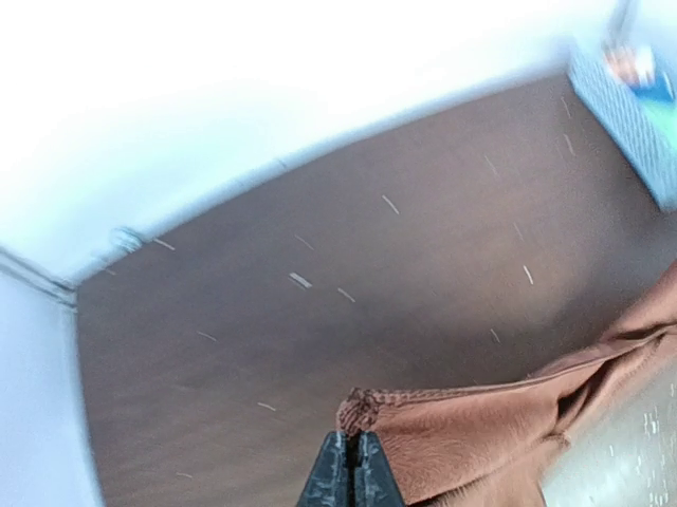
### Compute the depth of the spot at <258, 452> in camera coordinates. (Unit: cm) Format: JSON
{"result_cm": 32.3}

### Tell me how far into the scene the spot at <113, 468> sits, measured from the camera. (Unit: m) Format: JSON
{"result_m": 0.330}

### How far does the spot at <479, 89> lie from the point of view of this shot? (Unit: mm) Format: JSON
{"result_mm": 496}

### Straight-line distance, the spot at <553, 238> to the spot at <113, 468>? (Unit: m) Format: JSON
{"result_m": 0.609}

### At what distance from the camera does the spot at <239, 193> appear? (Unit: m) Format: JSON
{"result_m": 0.474}

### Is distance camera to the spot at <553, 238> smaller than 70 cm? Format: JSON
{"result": true}

